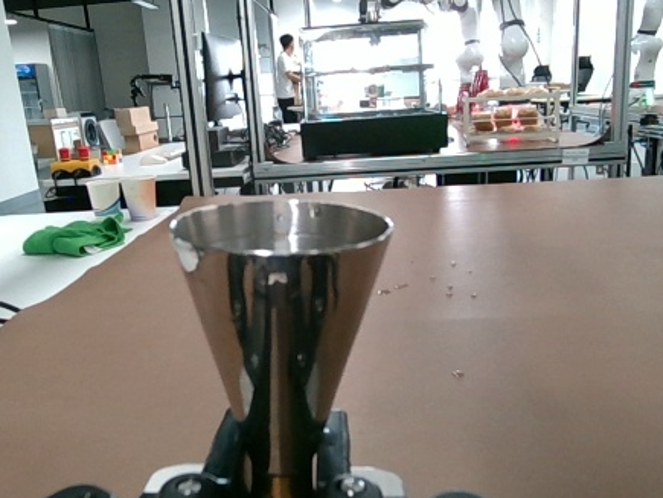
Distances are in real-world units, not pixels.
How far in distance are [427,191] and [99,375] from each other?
905mm

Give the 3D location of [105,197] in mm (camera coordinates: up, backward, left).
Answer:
(109, -1230, 474)

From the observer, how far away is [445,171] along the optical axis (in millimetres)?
1918

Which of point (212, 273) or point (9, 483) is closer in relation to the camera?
point (212, 273)

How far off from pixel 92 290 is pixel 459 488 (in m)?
0.570

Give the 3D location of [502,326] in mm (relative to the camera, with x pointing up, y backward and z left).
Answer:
(-74, -569, -163)

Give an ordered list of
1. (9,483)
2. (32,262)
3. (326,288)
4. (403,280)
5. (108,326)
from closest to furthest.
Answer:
(326,288) < (9,483) < (108,326) < (403,280) < (32,262)

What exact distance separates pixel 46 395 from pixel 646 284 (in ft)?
2.019

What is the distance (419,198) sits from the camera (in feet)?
3.925

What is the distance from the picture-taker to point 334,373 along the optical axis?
12.4 centimetres

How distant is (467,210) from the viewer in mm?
1073

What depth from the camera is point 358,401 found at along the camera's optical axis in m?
0.452

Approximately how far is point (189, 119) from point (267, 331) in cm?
124.9

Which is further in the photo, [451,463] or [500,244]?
[500,244]

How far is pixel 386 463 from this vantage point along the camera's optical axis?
37.7 centimetres

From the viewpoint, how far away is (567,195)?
1.137 metres

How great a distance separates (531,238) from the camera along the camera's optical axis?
86.4cm

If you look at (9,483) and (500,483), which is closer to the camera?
(500,483)

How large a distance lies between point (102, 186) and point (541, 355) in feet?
3.327

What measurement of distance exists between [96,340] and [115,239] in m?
0.468

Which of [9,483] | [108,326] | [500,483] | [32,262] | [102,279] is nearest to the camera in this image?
[500,483]

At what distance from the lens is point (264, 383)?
119 millimetres

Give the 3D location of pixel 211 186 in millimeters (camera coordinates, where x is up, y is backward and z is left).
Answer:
(143, -1349, 276)
